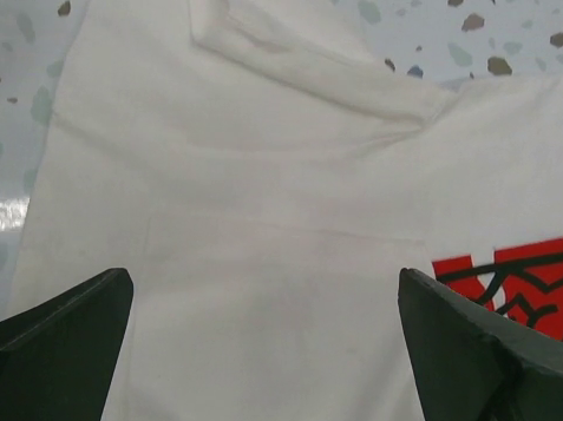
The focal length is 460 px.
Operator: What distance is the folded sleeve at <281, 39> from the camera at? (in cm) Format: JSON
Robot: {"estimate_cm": 29.4}
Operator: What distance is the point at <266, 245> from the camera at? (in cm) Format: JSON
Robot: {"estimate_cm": 28.6}
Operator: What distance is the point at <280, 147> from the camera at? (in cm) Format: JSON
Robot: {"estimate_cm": 29.1}
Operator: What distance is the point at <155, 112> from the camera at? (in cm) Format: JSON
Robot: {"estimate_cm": 27.4}
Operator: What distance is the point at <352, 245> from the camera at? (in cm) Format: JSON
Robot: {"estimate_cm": 29.9}
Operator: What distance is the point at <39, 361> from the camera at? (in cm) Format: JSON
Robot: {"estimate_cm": 9.4}
